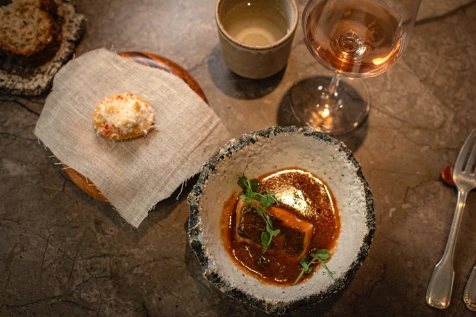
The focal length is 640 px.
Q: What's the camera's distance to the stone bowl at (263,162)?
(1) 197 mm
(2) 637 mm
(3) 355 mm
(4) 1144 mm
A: 2
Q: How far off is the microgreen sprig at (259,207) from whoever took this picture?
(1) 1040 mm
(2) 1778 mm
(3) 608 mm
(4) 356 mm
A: 3
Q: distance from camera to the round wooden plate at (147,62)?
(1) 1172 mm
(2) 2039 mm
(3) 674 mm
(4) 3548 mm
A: 3
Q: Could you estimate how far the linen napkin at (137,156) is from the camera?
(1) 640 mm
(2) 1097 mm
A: 1
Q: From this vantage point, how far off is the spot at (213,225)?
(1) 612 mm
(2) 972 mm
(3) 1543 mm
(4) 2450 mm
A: 1
